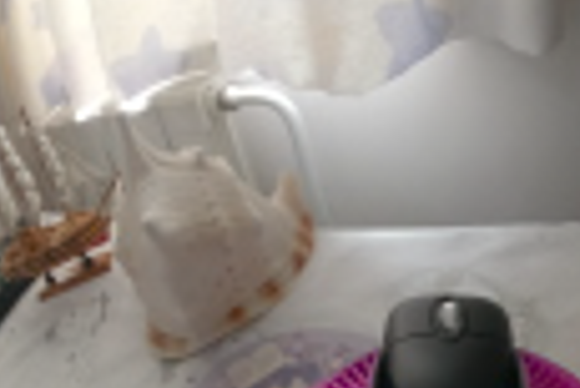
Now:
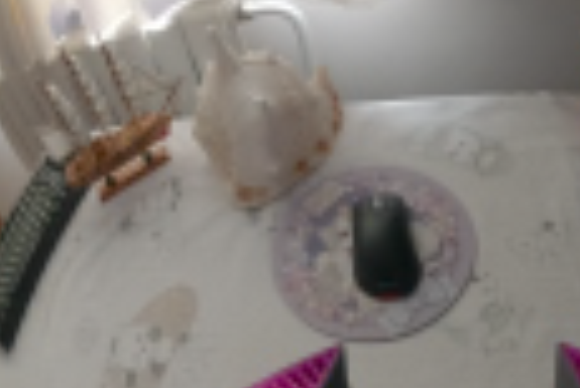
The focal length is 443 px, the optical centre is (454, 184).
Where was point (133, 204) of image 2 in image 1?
[63, 313]
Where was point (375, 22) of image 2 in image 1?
[392, 123]
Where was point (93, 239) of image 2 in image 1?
[22, 338]
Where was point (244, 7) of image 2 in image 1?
[227, 94]
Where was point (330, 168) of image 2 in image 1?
[273, 324]
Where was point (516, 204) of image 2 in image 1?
out of view
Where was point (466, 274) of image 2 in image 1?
out of view
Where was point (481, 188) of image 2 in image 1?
hidden
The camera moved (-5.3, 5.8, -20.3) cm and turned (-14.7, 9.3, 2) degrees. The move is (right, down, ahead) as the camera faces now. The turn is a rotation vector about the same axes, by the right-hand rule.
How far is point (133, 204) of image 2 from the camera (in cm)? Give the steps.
In image 1: (63, 313)
Lens distortion: too large to triangulate
Depth by eye ≈ 48.5 cm
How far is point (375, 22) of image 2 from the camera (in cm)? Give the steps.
In image 1: (392, 123)
Lens distortion: too large to triangulate
Depth by eye ≈ 80.4 cm
